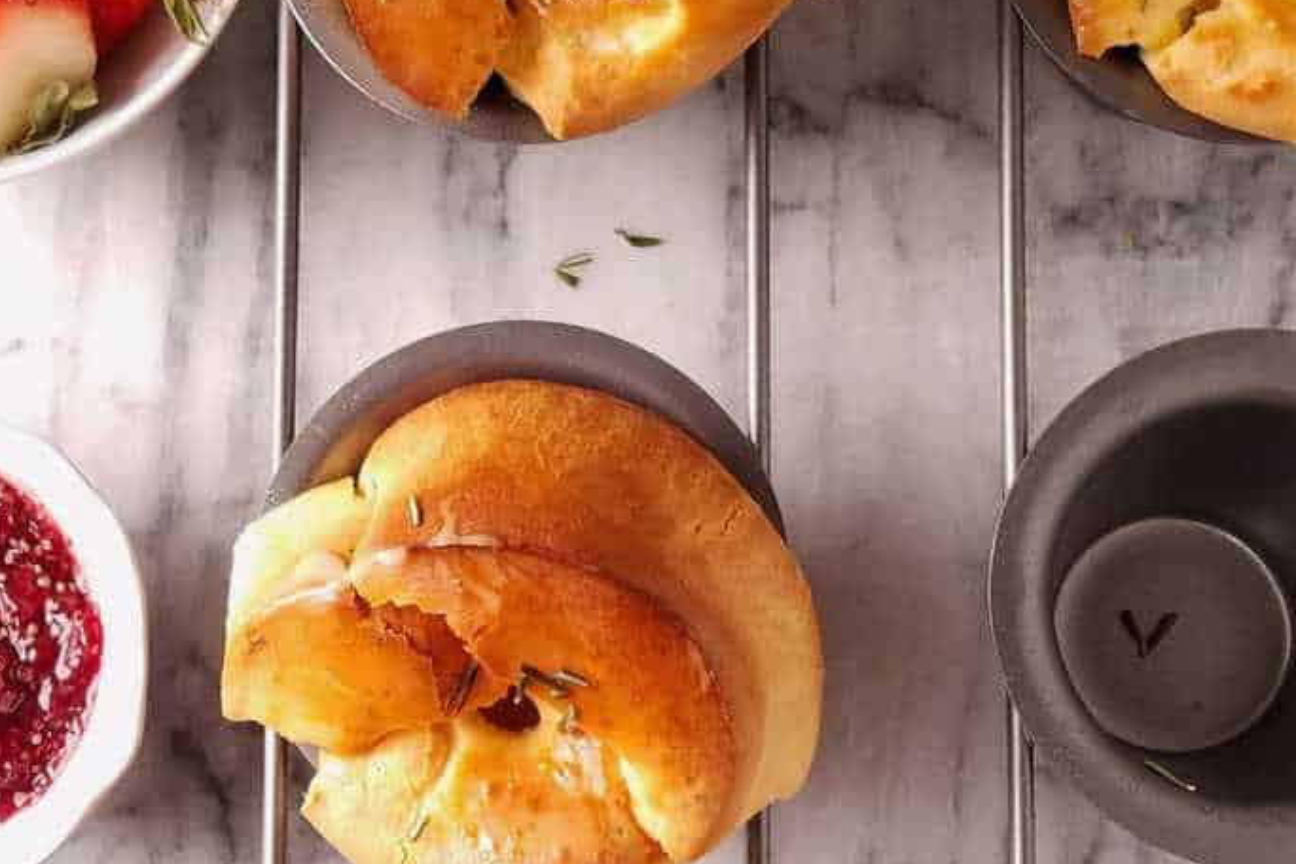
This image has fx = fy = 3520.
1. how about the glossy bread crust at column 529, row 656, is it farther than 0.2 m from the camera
Yes.
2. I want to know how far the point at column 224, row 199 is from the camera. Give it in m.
0.617
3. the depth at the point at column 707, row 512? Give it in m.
0.538
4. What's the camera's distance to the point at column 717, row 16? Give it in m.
0.529
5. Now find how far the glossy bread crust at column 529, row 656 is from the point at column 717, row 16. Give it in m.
0.102
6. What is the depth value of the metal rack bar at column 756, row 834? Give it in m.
0.589
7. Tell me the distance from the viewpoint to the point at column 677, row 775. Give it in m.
0.520
